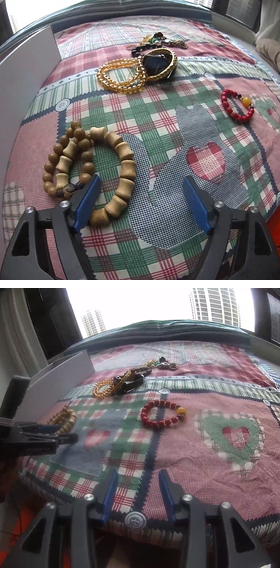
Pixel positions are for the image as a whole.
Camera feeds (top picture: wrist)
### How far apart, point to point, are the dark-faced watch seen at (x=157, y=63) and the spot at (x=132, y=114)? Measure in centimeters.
8 cm

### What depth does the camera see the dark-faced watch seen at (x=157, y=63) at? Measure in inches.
6 in

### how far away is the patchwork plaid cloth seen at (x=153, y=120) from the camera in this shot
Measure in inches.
6 in

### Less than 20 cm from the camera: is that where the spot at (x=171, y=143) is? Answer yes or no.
Yes

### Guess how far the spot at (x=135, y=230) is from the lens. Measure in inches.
4 in

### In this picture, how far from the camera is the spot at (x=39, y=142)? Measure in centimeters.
13 cm

